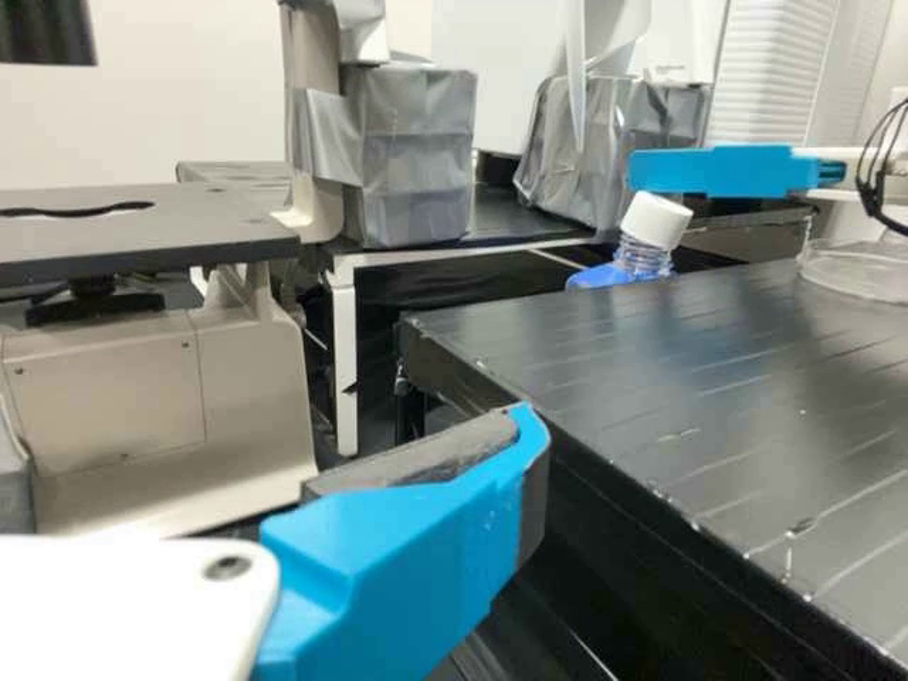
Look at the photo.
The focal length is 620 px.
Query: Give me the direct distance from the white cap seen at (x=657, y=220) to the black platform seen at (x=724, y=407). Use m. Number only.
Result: 0.181
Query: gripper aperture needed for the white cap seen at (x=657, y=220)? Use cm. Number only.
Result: 3.6
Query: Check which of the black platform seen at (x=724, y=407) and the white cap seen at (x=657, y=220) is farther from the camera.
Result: white cap
